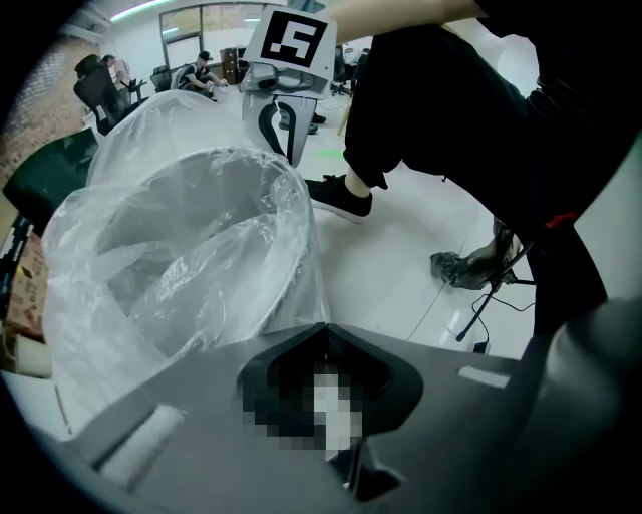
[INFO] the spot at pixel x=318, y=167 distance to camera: 67.0 cm
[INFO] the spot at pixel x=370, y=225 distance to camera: 52.4 cm
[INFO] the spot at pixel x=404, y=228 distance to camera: 55.0 cm
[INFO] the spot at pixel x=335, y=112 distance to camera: 125.9 cm
